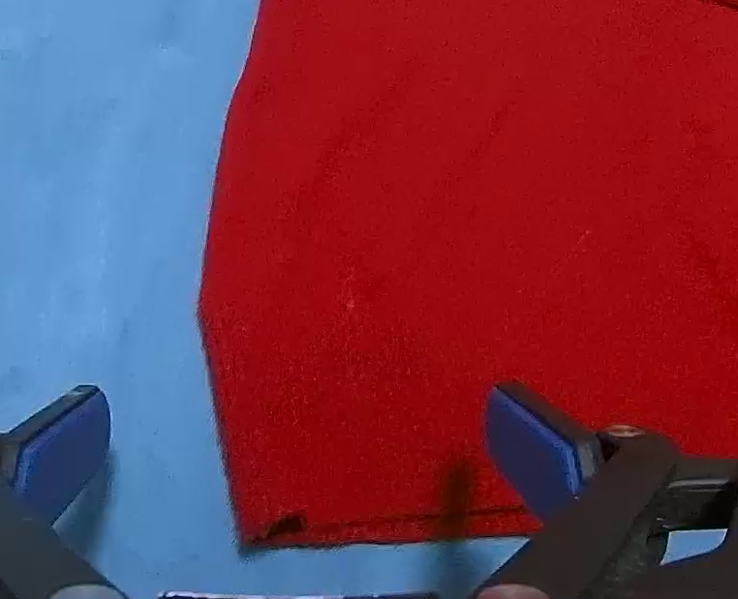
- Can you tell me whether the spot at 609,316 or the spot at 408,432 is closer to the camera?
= spot at 408,432
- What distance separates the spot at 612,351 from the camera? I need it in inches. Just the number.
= 9.1
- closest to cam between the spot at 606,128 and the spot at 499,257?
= spot at 499,257
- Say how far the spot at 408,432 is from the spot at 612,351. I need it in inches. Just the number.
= 3.1
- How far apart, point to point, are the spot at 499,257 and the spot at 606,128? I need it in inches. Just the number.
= 4.1
